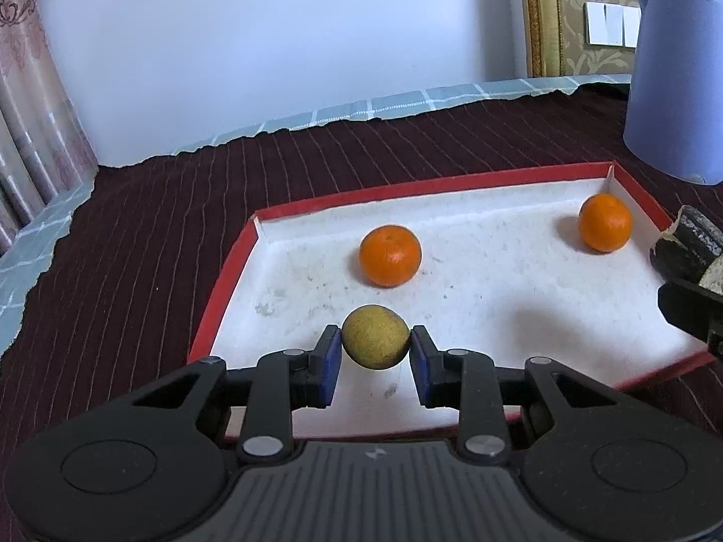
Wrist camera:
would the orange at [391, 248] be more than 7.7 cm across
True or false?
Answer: false
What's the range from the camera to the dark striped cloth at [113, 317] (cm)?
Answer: around 28.4 cm
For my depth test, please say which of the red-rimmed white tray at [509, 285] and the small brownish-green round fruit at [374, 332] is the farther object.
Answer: the red-rimmed white tray
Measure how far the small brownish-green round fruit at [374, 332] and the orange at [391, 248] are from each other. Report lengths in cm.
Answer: around 11.4 cm
